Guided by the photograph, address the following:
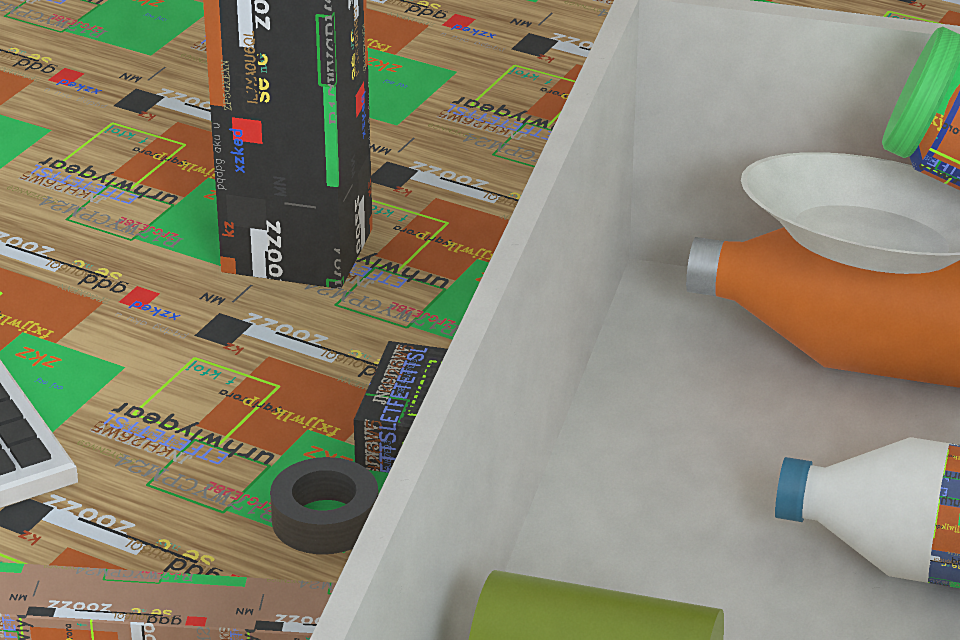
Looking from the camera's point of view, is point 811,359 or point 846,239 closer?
point 846,239

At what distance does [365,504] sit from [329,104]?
240mm

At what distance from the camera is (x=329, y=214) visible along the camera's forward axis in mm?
1461

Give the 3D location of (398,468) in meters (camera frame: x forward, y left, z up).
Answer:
(1.080, 0.033, -0.061)

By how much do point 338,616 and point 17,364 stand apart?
47.7 cm

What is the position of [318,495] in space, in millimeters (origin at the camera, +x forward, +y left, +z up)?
(1332, 81, -88)

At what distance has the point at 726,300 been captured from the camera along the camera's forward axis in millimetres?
1475

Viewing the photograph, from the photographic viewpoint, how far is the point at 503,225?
1.544m

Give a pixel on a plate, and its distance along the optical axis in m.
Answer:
[860,209], 1.376 m

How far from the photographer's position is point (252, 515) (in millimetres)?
1324

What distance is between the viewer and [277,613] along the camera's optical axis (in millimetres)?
1195

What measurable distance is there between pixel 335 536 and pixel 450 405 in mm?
200

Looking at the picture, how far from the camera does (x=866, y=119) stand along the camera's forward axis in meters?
1.420

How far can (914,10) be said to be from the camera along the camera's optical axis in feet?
5.778

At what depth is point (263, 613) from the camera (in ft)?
3.919

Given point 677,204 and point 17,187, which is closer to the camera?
point 677,204

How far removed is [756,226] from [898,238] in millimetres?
146

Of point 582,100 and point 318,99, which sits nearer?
point 582,100
